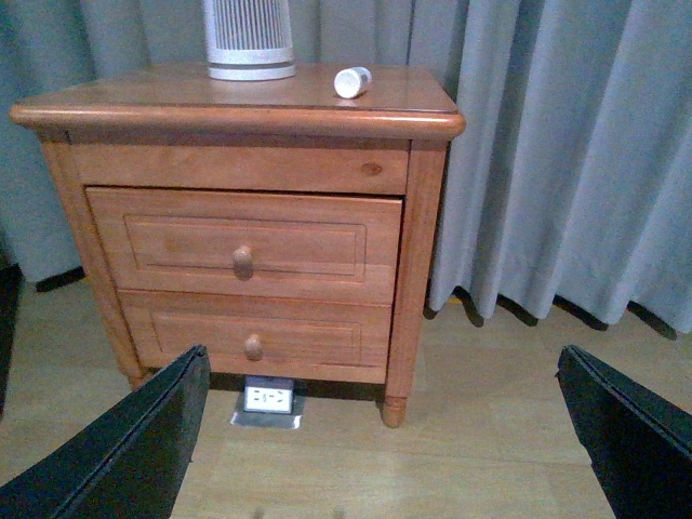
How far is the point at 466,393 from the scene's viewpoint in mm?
777

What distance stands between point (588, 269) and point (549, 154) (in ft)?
0.904

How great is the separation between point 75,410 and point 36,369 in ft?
0.518

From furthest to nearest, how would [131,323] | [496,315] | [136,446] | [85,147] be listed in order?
[496,315] > [131,323] > [85,147] > [136,446]

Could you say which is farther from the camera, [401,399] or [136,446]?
[401,399]

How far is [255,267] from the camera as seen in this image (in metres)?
0.547

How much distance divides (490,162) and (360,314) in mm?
423

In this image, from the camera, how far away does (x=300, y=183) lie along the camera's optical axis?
1.573 feet

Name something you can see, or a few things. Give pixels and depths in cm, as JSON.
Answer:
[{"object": "small white medicine bottle", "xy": [351, 82], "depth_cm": 46.6}, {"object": "orange-brown nightstand", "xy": [422, 216], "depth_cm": 48.9}, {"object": "floor socket", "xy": [267, 399], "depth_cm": 71.7}]

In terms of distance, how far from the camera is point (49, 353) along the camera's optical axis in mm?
847

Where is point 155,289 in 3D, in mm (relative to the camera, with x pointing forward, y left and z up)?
(582, 259, -33)

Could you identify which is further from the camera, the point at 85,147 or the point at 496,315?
the point at 496,315

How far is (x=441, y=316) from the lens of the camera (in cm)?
96.1

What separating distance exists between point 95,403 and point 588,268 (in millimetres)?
977

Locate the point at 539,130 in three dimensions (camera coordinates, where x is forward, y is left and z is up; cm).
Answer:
(73.9, -33.3, 23.2)

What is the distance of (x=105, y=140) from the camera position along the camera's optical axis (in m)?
0.474

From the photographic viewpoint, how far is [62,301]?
989 mm

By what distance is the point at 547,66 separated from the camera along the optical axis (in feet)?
2.206
